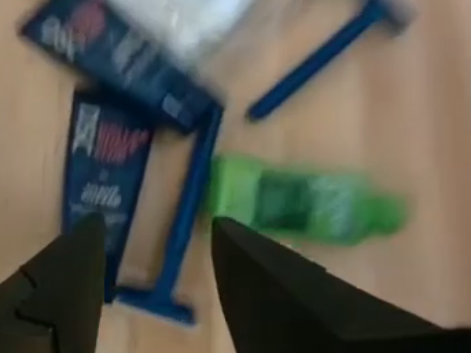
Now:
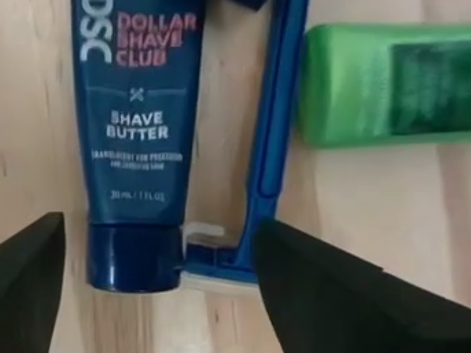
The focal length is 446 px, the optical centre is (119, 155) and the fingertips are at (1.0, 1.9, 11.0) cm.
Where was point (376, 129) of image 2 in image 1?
[248, 221]
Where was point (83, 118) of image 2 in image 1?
[67, 182]
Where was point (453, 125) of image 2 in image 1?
[290, 225]
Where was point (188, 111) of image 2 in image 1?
[135, 192]
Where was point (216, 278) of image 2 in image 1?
[139, 308]
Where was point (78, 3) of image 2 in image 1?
[77, 111]
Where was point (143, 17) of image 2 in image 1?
[116, 128]
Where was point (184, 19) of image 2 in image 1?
[140, 135]
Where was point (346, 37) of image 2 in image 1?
[236, 162]
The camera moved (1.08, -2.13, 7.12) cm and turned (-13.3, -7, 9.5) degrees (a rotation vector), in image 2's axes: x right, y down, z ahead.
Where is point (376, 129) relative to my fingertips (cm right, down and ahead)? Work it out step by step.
In image 1: (248, 221)
Lens distortion: small
With the camera's turn undone = (248, 221) rotated by (13.3, 7, -9.5) degrees = (310, 90)
Shift in x = 310 - 376 = -66 px
Pixels from centre = 310 - 119 = 191 px
Depth = (focal length * move right - pixels from centre * move ahead) / shift = (446 * 1.08 - 191 * 7.12) / (-66) = (481.68 - 1359.92) / (-66) = -878.24 / (-66) = 13.3 cm
Right of the camera = (x - centre x) * depth / focal length = (376 - 119) * 13.3 / 446 = 7.7 cm
Down from the camera = (y - centre y) * depth / focal length = (129 - 155) * 13.3 / 446 = -0.8 cm
From the fingertips = (right, down, depth) - fingertips = (7.7, -0.8, 13.3) - (1.0, 1.9, 11.0) = (6.7, -2.7, 2.3) cm
Between the fingers? no
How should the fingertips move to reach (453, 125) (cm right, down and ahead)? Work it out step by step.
In image 1: (290, 225)
Lens distortion: small
With the camera's turn undone = (290, 225) rotated by (13.3, 7, -9.5) degrees = (357, 87)
Shift in x = 357 - 453 = -96 px
Pixels from centre = 357 - 119 = 238 px
Depth = (focal length * move right - pixels from centre * move ahead) / shift = (446 * 1.08 - 238 * 7.12) / (-96) = (481.68 - 1694.56) / (-96) = -1212.88 / (-96) = 12.6 cm
Right of the camera ~ 9.6 cm
Down from the camera ~ -0.8 cm
From the fingertips = (right, down, depth) - fingertips = (9.6, -0.8, 12.6) - (1.0, 1.9, 11.0) = (8.6, -2.7, 1.6) cm
Between the fingers? no
